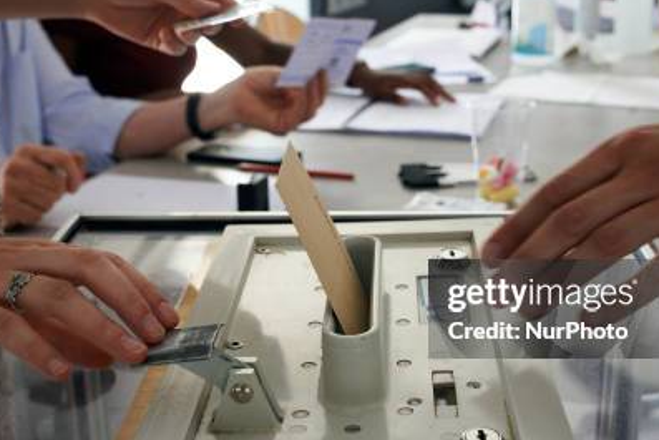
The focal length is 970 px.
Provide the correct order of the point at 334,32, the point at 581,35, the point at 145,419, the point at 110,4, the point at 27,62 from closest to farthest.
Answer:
the point at 145,419, the point at 110,4, the point at 334,32, the point at 27,62, the point at 581,35

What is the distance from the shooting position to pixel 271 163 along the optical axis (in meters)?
1.51

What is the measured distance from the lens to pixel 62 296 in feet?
1.81

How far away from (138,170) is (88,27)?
0.65m

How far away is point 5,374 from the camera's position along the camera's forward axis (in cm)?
67

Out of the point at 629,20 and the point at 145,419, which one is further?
the point at 629,20

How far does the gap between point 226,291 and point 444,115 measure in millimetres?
1175

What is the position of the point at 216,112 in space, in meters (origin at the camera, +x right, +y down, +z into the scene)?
(-0.19, -0.18, 1.60)

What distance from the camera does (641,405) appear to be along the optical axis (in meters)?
0.59

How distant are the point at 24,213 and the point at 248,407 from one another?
89cm

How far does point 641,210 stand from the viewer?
1.98ft

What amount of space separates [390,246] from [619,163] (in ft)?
0.62

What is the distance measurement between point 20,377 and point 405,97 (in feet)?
4.45

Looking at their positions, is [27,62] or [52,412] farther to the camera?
[27,62]

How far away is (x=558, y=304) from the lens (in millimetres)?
610

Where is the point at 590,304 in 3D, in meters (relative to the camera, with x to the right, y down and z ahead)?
(0.17, 0.05, 0.61)

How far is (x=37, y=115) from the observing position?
5.94ft

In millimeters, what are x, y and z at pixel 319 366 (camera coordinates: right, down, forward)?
(-6, 85, 567)

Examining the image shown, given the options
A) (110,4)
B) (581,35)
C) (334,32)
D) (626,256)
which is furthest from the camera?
(581,35)

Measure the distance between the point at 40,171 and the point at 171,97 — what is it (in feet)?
2.54

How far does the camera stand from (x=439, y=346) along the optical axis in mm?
586

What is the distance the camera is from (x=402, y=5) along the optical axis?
19.9ft

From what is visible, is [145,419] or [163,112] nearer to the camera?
[145,419]
